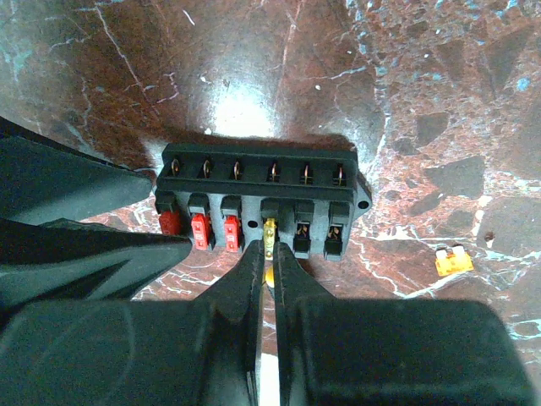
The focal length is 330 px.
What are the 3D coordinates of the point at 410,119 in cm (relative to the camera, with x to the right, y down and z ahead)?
(5.9, -3.7, 14.1)

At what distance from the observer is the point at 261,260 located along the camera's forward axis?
0.12 m

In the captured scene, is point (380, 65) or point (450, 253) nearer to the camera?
point (380, 65)

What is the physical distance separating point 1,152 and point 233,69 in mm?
92

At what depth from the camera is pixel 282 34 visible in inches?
4.94

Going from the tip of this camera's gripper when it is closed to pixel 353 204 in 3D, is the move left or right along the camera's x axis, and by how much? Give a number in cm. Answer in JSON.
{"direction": "right", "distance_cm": 4.1}

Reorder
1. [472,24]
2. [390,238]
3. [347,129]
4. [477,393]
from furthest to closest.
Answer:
[390,238] → [347,129] → [472,24] → [477,393]

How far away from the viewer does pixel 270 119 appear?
149mm

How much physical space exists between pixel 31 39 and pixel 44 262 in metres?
0.10

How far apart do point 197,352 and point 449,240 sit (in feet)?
0.60

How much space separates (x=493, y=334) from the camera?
1.26 inches

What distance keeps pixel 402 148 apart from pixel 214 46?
0.09 metres

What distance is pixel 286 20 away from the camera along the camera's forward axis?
12.2 cm

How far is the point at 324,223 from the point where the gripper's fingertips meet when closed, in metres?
0.03

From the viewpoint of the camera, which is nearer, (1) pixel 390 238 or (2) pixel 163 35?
(2) pixel 163 35

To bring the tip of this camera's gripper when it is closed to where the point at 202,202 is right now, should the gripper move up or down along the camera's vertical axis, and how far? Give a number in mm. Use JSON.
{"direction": "up", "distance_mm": 19}

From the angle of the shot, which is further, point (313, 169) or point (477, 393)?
point (313, 169)

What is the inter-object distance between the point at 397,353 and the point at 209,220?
0.13 metres

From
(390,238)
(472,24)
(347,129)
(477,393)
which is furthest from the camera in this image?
(390,238)

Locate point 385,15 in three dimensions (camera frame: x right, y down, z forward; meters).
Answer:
(0.040, -0.068, 0.118)

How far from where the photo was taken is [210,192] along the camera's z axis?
14.6 centimetres

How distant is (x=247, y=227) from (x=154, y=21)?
0.09 m

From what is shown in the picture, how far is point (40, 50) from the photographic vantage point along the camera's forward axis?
140 mm

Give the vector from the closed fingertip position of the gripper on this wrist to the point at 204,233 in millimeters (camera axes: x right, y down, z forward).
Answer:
(-25, -5, 2)

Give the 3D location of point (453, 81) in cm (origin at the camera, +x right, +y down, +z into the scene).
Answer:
(7.1, -4.9, 12.9)

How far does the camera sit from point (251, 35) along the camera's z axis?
0.416 feet

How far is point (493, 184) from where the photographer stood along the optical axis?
0.515 feet
